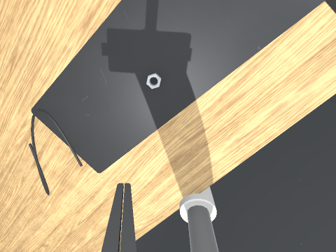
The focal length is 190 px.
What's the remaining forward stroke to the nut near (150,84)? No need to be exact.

It's 10 in.

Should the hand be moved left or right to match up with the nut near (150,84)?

Right, that's it.

